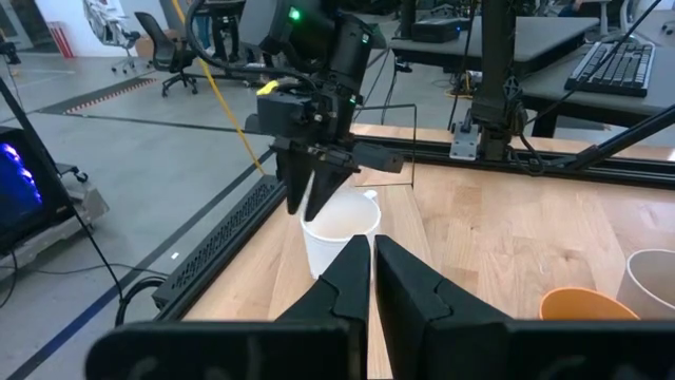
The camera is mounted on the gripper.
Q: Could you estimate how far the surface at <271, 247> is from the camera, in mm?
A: Somewhere near 538 millimeters.
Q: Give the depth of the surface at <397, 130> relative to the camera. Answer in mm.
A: I'd say 877 millimeters.
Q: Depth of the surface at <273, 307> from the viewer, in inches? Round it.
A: That's 16 inches.
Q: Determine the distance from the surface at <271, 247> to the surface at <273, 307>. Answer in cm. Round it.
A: About 15 centimeters, straight-line.
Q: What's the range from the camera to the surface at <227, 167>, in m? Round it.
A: It's roughly 2.81 meters from the lens.
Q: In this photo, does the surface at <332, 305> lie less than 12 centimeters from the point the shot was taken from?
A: yes
